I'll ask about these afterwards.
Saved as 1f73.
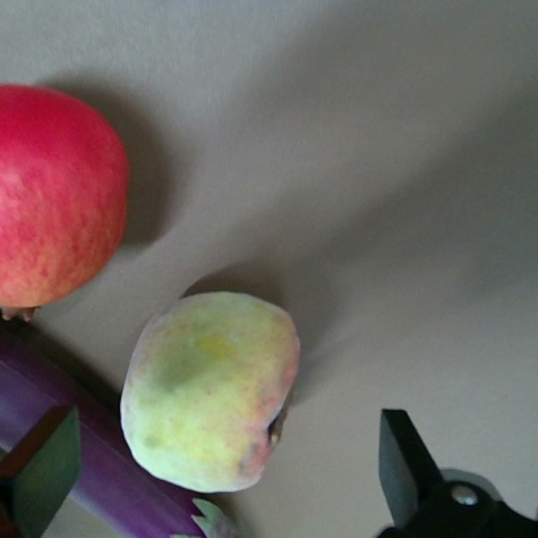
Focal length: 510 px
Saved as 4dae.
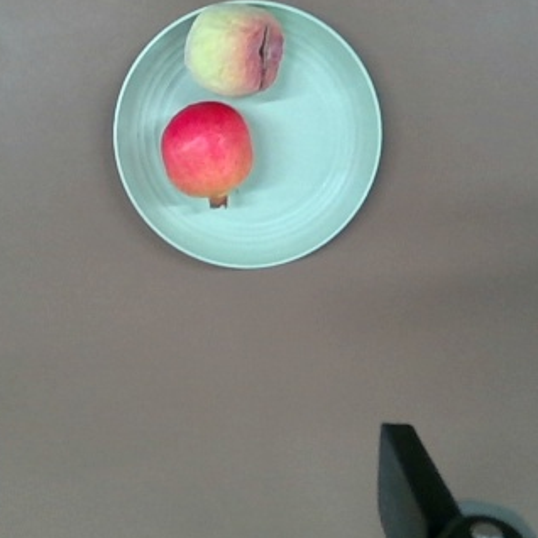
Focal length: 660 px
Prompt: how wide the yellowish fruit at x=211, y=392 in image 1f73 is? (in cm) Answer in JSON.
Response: {"value_cm": 6.0}

